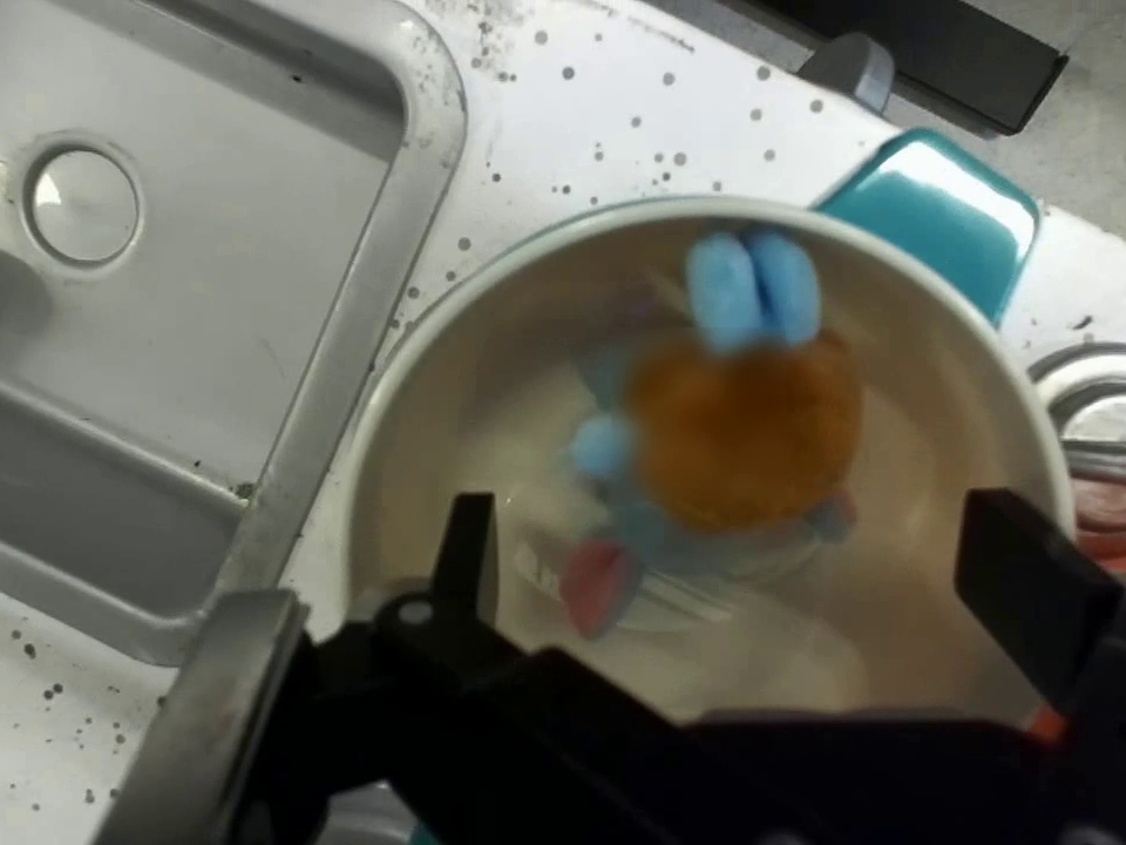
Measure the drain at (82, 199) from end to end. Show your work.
Physical size ≈ 3.8 cm
Edges: (82, 149), (82, 264)
Apparent size = 264 - 149 = 115 px
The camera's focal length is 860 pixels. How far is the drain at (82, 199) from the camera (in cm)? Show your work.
Depth = focal length · physical size / apparent size = 860 · 3.8 / 115 = 28.4 cm
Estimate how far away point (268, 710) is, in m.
0.09
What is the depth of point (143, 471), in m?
0.30
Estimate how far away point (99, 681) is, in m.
0.25
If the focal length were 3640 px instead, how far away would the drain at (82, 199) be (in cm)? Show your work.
Depth = focal length · physical size / apparent size = 3640 · 3.8 / 115 = 120.3 cm
